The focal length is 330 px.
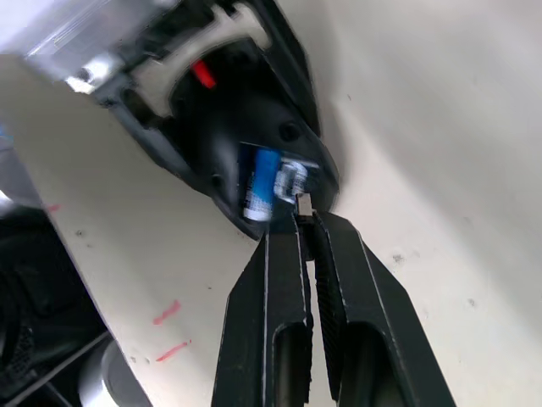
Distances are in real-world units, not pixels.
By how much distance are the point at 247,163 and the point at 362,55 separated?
0.081 m

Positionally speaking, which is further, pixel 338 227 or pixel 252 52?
pixel 252 52

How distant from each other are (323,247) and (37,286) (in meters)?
0.336

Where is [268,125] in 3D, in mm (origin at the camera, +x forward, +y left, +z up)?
(144, 1, 30)

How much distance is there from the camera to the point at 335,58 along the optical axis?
170 mm

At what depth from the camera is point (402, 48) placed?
0.162m

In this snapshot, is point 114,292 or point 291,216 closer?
point 291,216

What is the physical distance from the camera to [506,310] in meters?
0.150

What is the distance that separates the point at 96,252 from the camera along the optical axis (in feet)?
0.659

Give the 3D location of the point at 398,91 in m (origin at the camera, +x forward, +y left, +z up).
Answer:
(0.162, -0.062, 0.050)

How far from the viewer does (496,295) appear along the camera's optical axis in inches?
5.94

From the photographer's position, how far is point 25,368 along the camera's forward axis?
11.83 inches

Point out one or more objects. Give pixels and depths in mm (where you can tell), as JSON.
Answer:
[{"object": "receiver", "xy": [302, 204]}, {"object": "battery", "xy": [259, 183], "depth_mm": 145}]

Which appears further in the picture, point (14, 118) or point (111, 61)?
point (14, 118)

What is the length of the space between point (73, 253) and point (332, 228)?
188 mm

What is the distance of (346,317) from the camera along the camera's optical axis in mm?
60

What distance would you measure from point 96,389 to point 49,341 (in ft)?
0.210

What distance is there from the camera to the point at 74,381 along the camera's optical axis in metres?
0.331
